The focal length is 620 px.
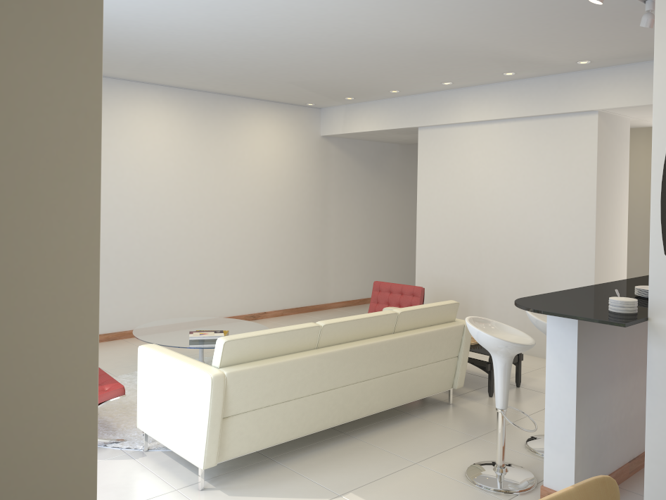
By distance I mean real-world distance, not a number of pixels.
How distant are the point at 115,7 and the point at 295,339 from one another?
9.28 feet

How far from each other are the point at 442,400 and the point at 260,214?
173 inches

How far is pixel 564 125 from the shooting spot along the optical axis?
268 inches

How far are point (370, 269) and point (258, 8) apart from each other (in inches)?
259

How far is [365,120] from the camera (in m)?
8.96

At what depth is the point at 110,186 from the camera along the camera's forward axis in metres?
7.55

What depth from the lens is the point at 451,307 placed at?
529 cm

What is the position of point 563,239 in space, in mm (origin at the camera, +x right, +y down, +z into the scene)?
(2562, -122, 6886)

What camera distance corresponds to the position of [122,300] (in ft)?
25.5

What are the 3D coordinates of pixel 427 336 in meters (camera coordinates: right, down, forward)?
(0.75, 0.69, 5.01)

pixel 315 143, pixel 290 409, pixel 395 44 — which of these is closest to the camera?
pixel 290 409

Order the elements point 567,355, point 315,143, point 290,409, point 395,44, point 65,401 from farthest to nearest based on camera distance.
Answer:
point 315,143 → point 395,44 → point 290,409 → point 567,355 → point 65,401

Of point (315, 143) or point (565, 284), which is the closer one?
point (565, 284)

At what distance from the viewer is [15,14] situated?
4.77 feet

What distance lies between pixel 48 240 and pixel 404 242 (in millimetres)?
9874

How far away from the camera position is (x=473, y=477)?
13.2 ft

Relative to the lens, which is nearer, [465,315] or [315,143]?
[465,315]

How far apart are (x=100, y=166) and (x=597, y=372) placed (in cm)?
321

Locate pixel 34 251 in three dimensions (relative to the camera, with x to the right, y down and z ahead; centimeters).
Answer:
(-73, 0, 153)

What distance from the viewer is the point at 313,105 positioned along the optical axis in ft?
30.8

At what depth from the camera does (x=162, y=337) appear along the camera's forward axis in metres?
6.13

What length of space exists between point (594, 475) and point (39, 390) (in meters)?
3.35

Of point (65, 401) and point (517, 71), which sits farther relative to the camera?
point (517, 71)
